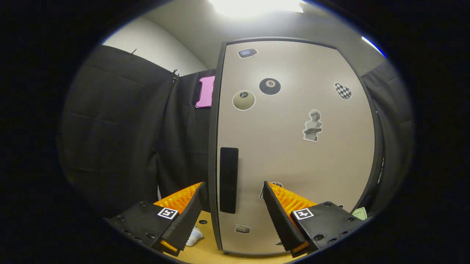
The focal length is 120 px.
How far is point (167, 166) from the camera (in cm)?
84.1
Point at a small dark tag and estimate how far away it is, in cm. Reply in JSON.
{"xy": [247, 53], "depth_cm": 23.7}
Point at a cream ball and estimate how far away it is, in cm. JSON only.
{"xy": [243, 100], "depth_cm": 22.4}
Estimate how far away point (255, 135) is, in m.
0.210
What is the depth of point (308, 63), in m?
0.186
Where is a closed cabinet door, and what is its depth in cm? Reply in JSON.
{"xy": [293, 154], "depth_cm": 18.5}
